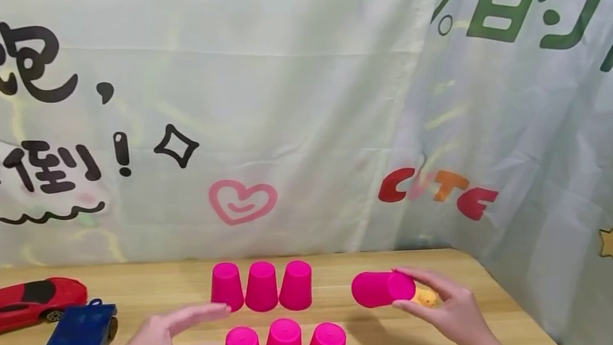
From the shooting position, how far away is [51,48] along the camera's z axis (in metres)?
0.435

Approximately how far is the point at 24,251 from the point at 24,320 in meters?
0.172

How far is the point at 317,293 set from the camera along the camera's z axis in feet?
2.061

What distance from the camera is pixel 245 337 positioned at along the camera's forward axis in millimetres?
436

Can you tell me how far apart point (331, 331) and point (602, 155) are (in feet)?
1.450

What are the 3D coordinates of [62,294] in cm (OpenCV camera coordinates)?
(-41.2, 22.7, 52.9)

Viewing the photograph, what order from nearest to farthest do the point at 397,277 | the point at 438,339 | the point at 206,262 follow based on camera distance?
1. the point at 397,277
2. the point at 438,339
3. the point at 206,262

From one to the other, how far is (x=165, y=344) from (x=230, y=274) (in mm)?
217

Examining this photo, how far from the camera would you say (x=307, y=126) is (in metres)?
0.569

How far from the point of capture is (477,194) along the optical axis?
710 mm

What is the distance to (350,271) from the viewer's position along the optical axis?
0.689 metres

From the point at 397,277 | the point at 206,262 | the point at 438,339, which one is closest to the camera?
the point at 397,277

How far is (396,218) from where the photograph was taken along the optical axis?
0.729 meters

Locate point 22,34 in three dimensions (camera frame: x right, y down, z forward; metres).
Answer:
(-0.363, -0.196, 0.435)

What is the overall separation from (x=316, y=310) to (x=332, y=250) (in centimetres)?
17.4

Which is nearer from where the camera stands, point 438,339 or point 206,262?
point 438,339

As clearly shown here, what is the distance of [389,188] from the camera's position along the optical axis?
2.265 ft

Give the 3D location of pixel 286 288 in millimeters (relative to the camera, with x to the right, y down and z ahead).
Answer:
(-35, 223, 587)

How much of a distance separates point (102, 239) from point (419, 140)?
0.622 metres

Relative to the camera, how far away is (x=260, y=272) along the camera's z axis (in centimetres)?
56.0

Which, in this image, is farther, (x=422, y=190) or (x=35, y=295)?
(x=422, y=190)

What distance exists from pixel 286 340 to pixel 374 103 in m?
0.416

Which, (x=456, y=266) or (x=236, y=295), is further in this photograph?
(x=456, y=266)
